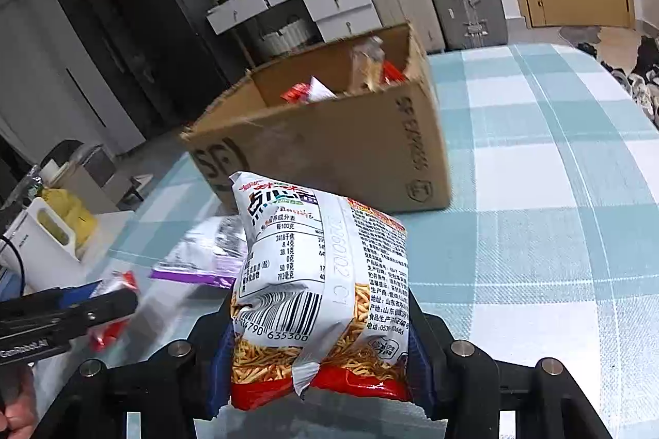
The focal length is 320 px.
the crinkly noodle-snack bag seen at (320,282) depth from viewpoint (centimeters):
8
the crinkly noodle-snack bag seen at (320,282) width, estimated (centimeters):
5
